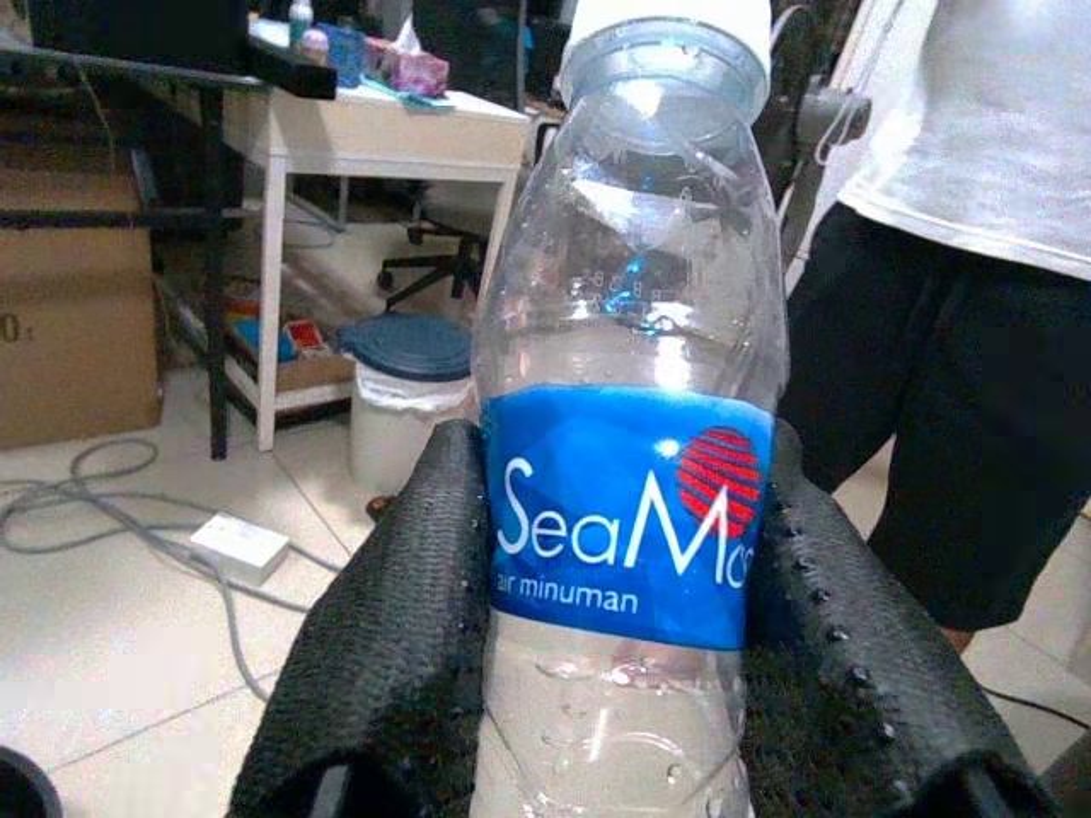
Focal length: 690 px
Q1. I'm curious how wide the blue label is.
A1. The blue label measures 29 millimeters across.

